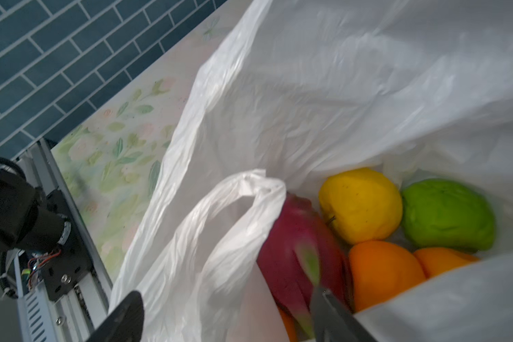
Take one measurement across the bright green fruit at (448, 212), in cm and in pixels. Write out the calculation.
True size ~ 5.7 cm
Opposite edges: (446, 246), (450, 180)
Apparent size = sqrt((450 - 446)**2 + (246 - 180)**2) = 66 px
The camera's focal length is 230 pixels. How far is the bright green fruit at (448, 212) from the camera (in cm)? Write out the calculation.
Distance = focal length * true size / apparent size = 230 * 5.7 / 66 = 19.9 cm
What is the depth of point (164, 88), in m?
0.544
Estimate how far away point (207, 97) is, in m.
0.125
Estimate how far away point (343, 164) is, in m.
0.216
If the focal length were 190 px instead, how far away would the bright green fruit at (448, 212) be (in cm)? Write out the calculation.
Distance = focal length * true size / apparent size = 190 * 5.7 / 66 = 16.4 cm
